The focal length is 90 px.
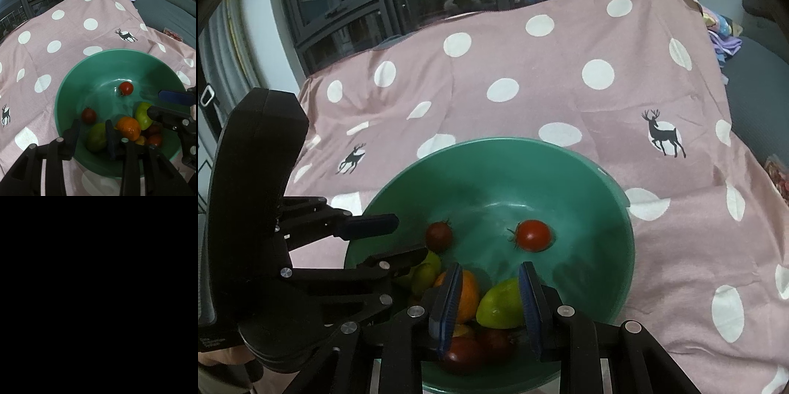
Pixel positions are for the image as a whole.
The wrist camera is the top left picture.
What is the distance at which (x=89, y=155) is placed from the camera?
108mm

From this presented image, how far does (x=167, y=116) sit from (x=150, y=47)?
369 millimetres

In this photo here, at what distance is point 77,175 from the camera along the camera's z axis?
0.12 metres

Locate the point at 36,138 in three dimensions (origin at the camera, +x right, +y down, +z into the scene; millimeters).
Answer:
(-132, 87, 158)

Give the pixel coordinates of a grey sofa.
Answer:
[185, 18]

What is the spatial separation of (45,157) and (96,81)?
166 millimetres

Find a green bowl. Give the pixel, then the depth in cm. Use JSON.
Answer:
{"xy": [78, 70], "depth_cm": 15.6}

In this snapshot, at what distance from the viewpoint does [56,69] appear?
274 mm

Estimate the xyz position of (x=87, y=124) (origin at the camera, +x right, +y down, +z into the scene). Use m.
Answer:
(-0.019, 0.048, 0.167)

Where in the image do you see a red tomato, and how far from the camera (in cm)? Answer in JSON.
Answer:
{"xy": [125, 88], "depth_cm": 18.2}

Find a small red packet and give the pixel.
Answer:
[172, 34]

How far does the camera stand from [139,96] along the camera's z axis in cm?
19.1

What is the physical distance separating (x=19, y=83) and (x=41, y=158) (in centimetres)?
36.8

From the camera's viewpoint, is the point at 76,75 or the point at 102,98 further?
the point at 102,98

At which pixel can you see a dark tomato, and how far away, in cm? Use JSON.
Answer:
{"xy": [89, 116], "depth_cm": 16.3}

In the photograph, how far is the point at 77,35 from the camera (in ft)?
1.15

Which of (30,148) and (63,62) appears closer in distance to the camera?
(30,148)

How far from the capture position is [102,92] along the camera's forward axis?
201mm

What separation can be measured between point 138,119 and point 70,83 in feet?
0.42

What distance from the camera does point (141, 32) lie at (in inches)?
14.00

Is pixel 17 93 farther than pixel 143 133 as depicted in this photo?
Yes

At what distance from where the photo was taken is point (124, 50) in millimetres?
164
